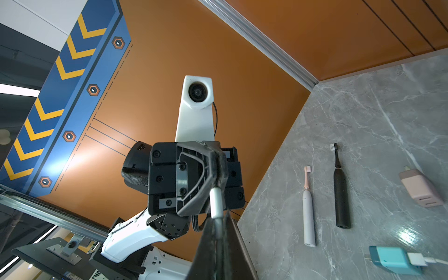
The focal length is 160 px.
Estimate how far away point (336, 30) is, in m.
0.48
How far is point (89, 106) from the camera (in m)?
0.62
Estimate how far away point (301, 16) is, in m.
0.50
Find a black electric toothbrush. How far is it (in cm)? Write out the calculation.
Pixel: (341, 195)
Opposite edges: (336, 143), (343, 228)
Size in pixels = √((343 − 336)² + (228 − 143)²) = 85 px
Real size ≈ 21.9 cm
Depth = focal length × real size / size in pixels = 160 × 21.9 / 85 = 41.2 cm
